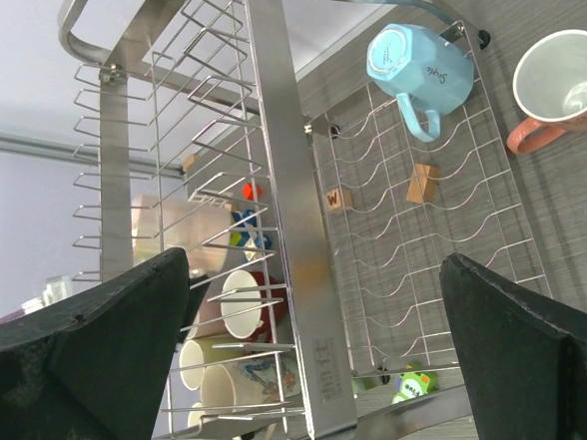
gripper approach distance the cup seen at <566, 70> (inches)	11.5
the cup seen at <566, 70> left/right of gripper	right
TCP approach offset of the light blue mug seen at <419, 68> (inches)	12.0
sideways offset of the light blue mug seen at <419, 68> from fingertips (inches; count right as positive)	4.1
